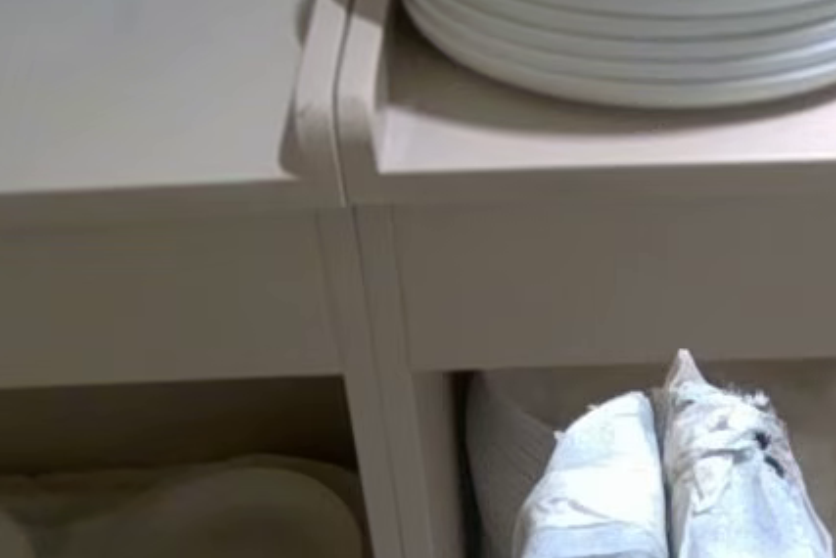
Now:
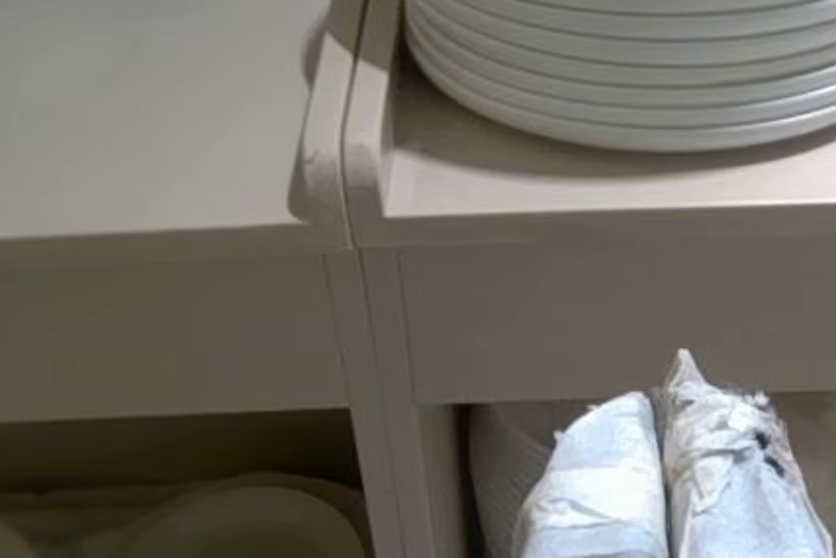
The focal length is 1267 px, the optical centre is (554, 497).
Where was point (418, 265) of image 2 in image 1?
[412, 222]
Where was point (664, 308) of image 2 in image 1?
[664, 269]
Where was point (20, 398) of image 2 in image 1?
[6, 362]
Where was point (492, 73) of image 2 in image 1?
[488, 27]
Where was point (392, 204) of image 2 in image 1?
[386, 160]
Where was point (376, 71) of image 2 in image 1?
[370, 25]
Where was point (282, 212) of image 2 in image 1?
[274, 167]
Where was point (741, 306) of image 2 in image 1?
[742, 267]
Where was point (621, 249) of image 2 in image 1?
[621, 206]
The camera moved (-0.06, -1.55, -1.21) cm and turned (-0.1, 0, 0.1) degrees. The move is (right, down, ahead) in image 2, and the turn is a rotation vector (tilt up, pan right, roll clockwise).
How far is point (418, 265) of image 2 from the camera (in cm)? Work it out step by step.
In image 1: (412, 222)
Lens distortion: small
With the camera's turn undone = (412, 222) rotated by (0.1, 0, -0.1) degrees = (411, 220)
Shift in y = 220 - 265 = -45 px
Pixels from centre = 220 - 497 = -277 px
Depth = (focal length * move down - pixels from centre * move ahead) / shift = (1267 * (-1.55) - (-277) * (-1.21)) / (-45) = (-1963.85 - 335.17) / (-45) = -2299.02 / (-45) = 51.1 cm
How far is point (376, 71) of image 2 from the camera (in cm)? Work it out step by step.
In image 1: (370, 25)
Lens distortion: small
With the camera's turn undone = (370, 25) rotated by (0.1, 0, -0.1) degrees = (369, 23)
Shift in y = 23 - 71 = -48 px
Pixels from centre = 23 - 497 = -474 px
Depth = (focal length * move down - pixels from centre * move ahead) / shift = (1267 * (-1.55) - (-474) * (-1.21)) / (-48) = (-1963.85 - 573.54) / (-48) = -2537.39 / (-48) = 52.9 cm
